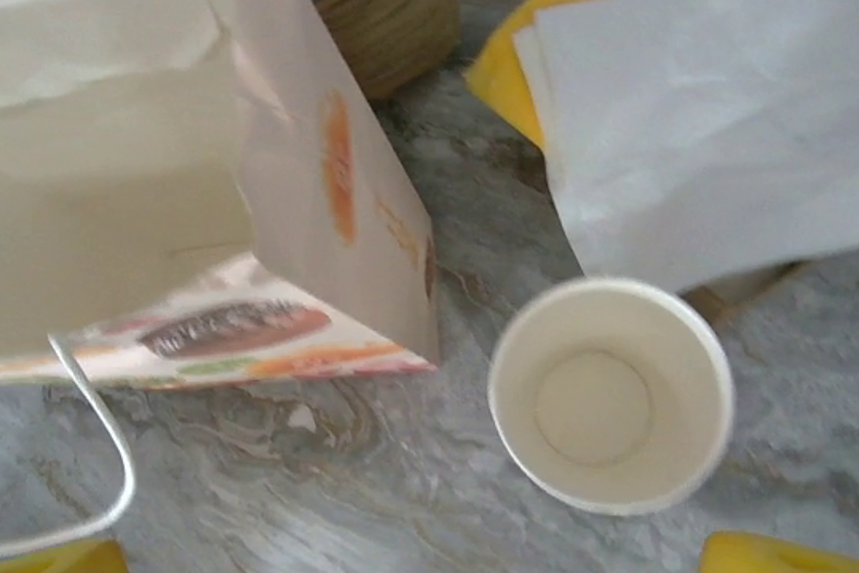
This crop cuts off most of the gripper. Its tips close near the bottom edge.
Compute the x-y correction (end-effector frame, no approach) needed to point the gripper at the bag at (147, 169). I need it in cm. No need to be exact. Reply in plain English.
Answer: Move 14cm to the left and 1cm up to align with the bag at (147, 169).
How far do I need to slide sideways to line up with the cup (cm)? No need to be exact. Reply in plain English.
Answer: 11cm to the right, roughly.
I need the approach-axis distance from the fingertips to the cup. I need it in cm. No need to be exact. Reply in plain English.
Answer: It's 22cm.
